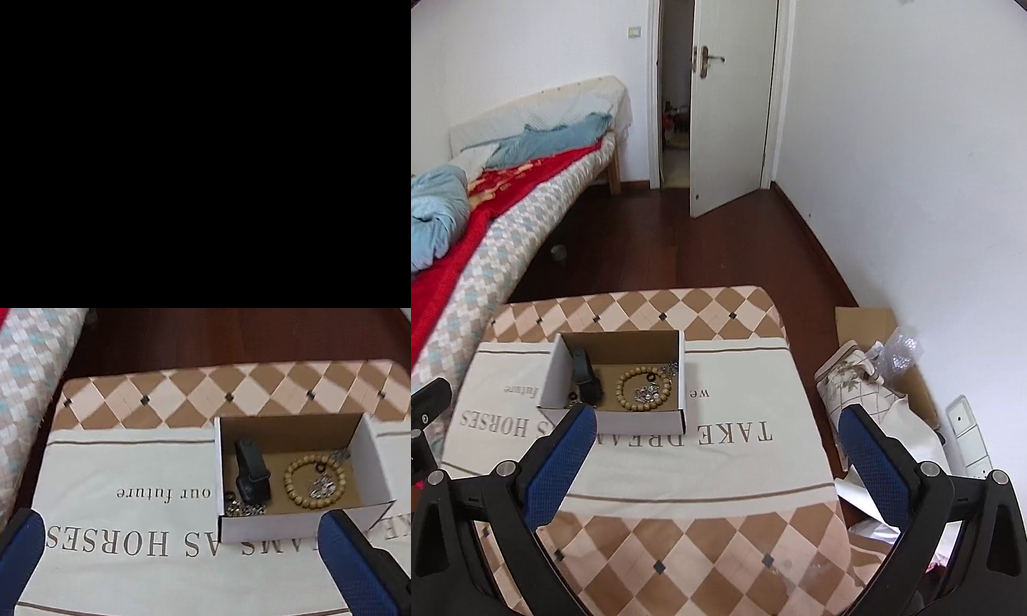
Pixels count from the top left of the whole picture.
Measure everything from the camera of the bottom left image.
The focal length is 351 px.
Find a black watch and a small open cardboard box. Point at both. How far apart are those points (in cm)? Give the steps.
Black watch: at (251, 470), depth ≈ 36.0 cm
Small open cardboard box: at (297, 529), depth ≈ 32.8 cm
Offset in the image plane ≈ 7.4 cm
Depth offset = 36.0 − 32.8 = 3.2 cm
Total distance = √(offset in the image plane² + depth offset²) = √(7.4² + 3.2²) = 8.1 cm
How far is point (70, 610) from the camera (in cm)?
31.3
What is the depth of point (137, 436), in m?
0.463
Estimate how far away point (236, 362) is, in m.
1.215
